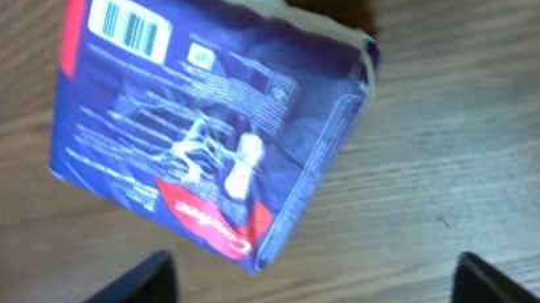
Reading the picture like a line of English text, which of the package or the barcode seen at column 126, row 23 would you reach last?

the package

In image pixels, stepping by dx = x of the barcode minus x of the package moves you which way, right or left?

left

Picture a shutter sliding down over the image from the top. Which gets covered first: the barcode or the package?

the barcode

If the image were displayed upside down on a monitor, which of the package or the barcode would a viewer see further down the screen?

the barcode

